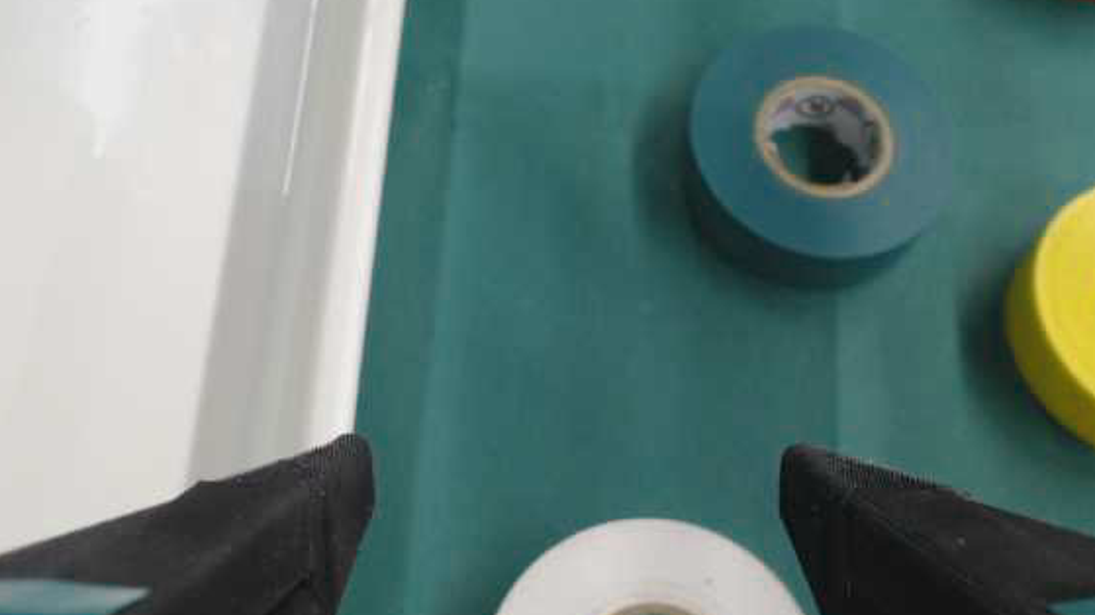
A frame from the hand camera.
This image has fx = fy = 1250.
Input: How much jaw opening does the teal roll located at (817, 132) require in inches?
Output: around 2.7 inches
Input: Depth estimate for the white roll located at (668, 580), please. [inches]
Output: around 11.0 inches
